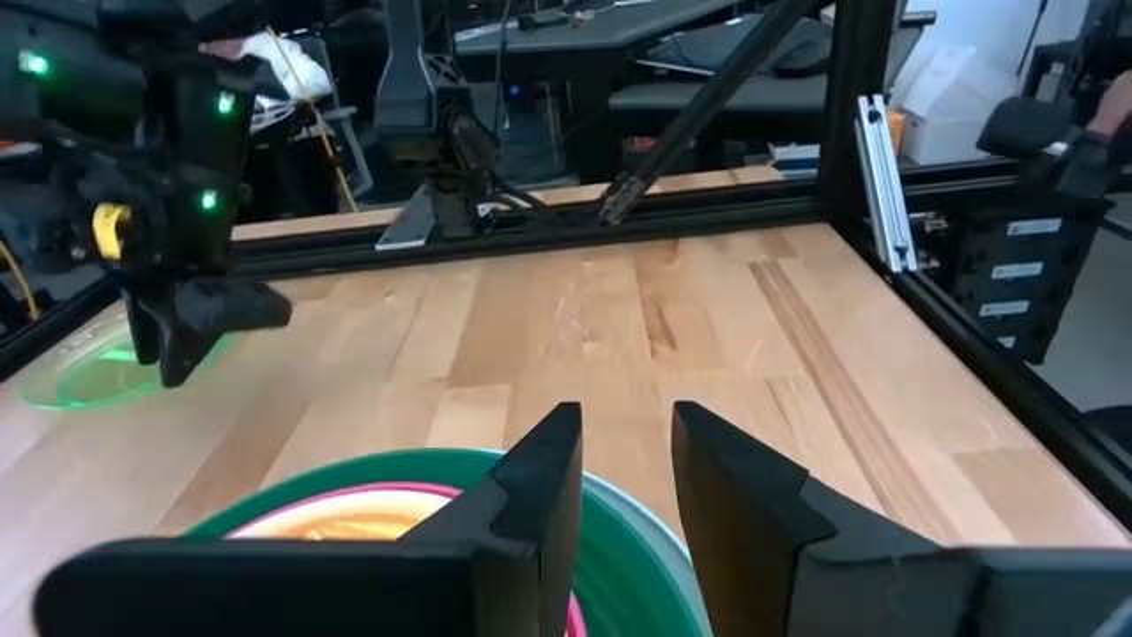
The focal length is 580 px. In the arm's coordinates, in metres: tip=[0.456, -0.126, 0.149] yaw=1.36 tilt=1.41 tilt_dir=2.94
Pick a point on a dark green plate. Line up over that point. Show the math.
Dark green plate: at (627, 590)
Spot straight below the gripper: below the picture
Error right in the picture ≈ 0.000 m
Error up in the picture ≈ 0.054 m
Picture right, in the arm's axes = (cos(yaw), sin(yaw)) = (cos(1.36), sin(1.36)) = (0.209, 0.978)
Picture up, in the arm's axes = (-sin(yaw), cos(yaw)) = (-0.978, 0.209)
Move = error right × picture right + error up × picture up = 0.000 × (0.209, 0.978) + 0.054 × (-0.978, 0.209) = (-0.053, 0.011) m
New position = tip + move = (0.456, -0.126) + (-0.053, 0.011) = (0.403, -0.115) m
Distance to move = √((-0.053)² + 0.011²) = 0.054 m
Lined up to begin with (within 0.02 m)? 0.054 ≥ 0.02, so no
